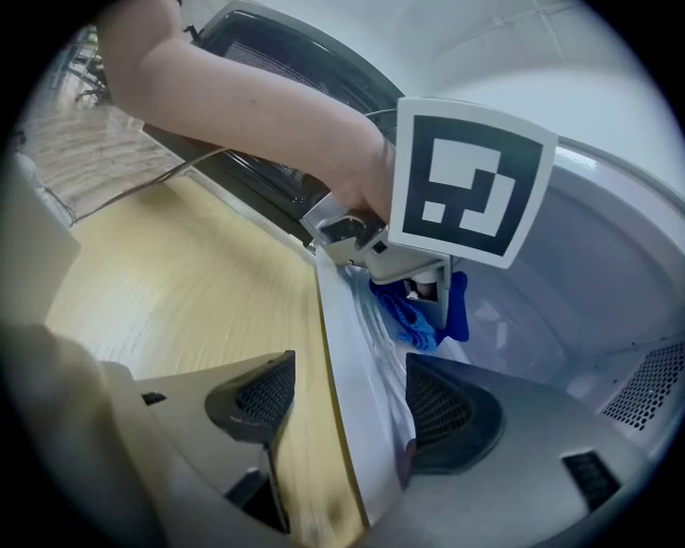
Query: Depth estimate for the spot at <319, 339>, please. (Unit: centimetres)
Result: About 15.1 cm from the camera.
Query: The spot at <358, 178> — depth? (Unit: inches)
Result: Close to 4.4 in.
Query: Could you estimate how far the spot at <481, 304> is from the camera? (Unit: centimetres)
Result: Approximately 26.1 cm.
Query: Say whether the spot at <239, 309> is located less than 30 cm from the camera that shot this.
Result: Yes.
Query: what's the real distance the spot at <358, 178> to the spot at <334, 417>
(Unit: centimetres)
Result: It comes to 18.4 cm.
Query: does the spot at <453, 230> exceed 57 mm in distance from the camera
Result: Yes.
